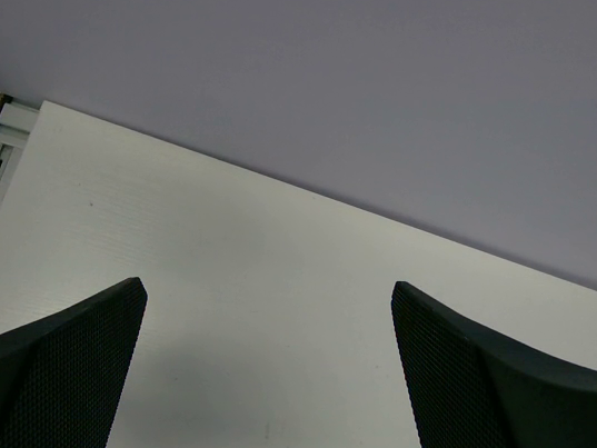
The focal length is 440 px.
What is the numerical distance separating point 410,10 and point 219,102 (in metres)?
0.17

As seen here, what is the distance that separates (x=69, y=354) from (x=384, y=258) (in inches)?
16.88

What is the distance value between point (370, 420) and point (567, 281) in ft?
1.23

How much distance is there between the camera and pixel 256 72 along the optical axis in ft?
1.04

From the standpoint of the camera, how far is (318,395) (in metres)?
0.42

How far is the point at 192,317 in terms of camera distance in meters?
0.39

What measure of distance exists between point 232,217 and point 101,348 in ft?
1.06

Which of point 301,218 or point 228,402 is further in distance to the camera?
point 301,218

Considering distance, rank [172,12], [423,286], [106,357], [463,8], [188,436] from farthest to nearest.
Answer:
[423,286], [188,436], [172,12], [463,8], [106,357]

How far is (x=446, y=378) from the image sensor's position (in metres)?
0.10

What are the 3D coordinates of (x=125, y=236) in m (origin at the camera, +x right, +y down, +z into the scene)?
(-0.157, 0.011, 0.387)

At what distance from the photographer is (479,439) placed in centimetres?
8.2

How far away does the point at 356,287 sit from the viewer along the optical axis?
0.47 m

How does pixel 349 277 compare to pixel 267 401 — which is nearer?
pixel 267 401

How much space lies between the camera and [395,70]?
0.973 feet

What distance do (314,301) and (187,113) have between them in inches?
8.68

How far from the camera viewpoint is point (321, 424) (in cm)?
41.7

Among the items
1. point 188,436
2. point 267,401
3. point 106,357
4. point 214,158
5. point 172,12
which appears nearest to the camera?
point 106,357

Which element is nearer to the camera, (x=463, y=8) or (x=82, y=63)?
(x=463, y=8)

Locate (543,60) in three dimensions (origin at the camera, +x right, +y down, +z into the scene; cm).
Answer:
(14.9, -10.0, 27.1)

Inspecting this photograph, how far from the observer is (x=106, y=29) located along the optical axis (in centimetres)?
29.9

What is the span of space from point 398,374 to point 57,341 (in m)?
0.43

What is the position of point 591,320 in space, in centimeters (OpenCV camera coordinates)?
(41.4, 13.7, 62.0)
